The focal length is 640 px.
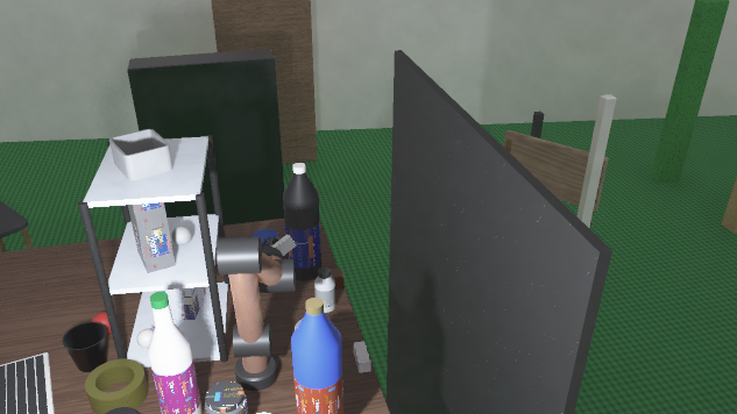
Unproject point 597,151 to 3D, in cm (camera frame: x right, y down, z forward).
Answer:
(74.5, -17.9, 212.1)

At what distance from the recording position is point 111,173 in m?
1.270

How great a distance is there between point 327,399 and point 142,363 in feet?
1.575

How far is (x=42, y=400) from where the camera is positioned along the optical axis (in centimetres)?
126.5

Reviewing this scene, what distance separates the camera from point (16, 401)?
126.6cm

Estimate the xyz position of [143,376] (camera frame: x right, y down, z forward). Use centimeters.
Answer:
(-45.7, 34.5, 128.5)

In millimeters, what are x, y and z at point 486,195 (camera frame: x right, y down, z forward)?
(231, -21, 1273)

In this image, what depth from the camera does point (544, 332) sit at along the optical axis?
109.5 centimetres

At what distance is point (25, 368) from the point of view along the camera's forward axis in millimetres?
1350

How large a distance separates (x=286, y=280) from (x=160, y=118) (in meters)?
1.807

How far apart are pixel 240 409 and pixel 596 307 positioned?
65.4cm

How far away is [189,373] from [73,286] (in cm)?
63.5

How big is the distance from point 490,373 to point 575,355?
0.382 meters

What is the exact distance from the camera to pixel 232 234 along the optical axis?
6.086ft

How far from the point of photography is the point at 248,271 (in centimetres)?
114.2

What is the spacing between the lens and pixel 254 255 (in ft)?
3.704

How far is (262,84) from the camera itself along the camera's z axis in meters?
2.860
